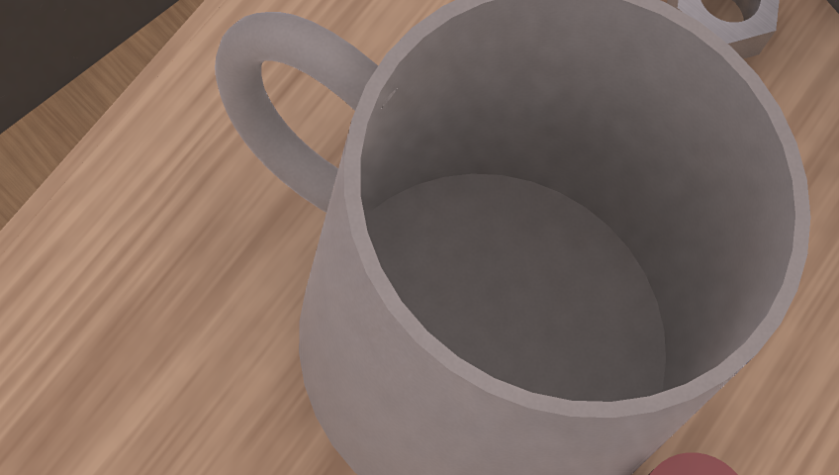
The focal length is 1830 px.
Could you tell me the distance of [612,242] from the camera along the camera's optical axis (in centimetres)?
44.2

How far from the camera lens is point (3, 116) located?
1649mm

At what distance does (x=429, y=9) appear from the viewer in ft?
1.52

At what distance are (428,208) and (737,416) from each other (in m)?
0.09

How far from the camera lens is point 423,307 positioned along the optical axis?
0.43 m

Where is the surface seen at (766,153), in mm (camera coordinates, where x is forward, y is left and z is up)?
(363, -69, 17)

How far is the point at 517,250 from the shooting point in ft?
1.44

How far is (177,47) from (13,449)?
107 mm

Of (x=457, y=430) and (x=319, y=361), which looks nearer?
(x=457, y=430)

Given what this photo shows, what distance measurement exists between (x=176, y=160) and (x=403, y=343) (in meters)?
0.12

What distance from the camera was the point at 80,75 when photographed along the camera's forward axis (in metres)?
1.71

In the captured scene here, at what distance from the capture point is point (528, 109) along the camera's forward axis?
0.41m

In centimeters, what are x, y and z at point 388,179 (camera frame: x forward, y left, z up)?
(42.3, 0.7, 1.3)

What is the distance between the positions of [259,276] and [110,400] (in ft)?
0.15

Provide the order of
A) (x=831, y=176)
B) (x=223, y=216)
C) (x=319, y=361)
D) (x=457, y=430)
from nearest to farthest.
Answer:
(x=457, y=430)
(x=319, y=361)
(x=223, y=216)
(x=831, y=176)

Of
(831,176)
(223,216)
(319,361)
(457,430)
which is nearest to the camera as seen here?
(457,430)

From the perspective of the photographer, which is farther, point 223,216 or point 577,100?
point 223,216

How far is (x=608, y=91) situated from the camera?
395mm

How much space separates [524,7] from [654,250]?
0.09 meters

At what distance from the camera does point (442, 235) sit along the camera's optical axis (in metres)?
0.44

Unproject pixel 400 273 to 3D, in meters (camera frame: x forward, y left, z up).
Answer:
(0.431, 0.005, -0.008)

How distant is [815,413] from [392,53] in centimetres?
15.4
